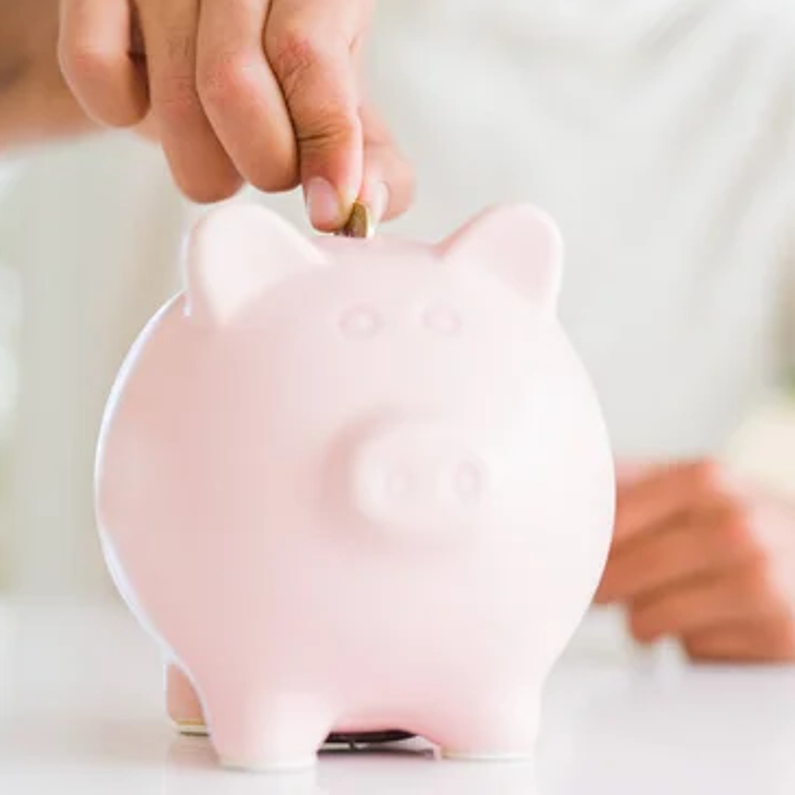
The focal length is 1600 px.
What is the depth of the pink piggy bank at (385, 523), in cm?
52.1
